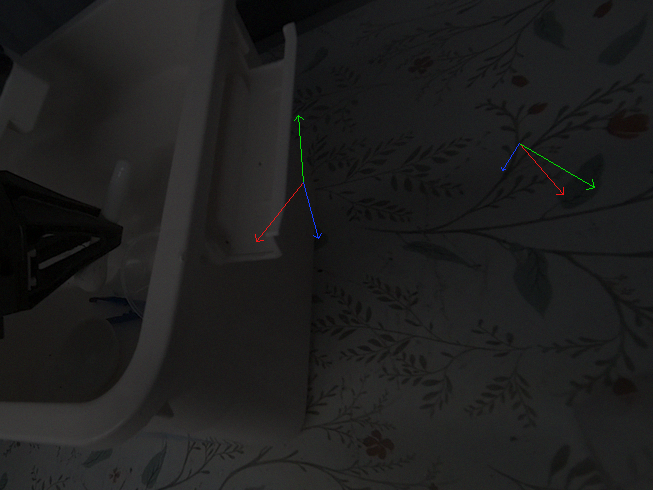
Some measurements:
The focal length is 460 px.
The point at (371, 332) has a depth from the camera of 29.5cm.
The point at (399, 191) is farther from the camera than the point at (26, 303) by 10.0cm.
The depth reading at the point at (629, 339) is 25.5cm.
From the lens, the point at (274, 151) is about 19.4cm away.
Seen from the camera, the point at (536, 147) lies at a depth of 31.3cm.
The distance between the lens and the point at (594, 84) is 31.9cm.
